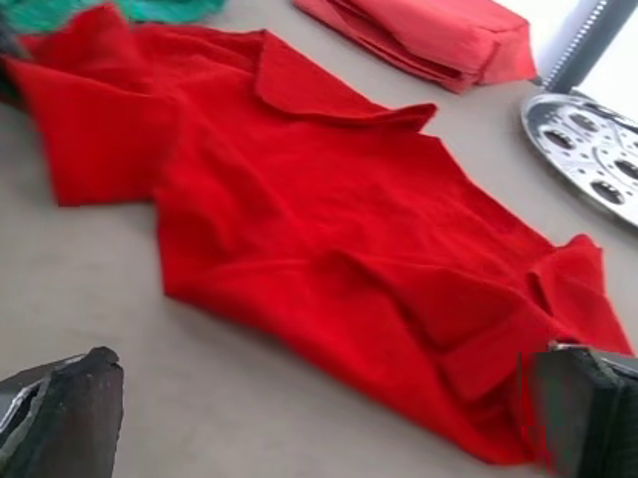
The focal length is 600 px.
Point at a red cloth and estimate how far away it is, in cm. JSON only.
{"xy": [325, 225], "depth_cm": 30.8}
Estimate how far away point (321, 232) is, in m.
0.302
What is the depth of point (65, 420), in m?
0.073
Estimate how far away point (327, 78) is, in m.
0.404
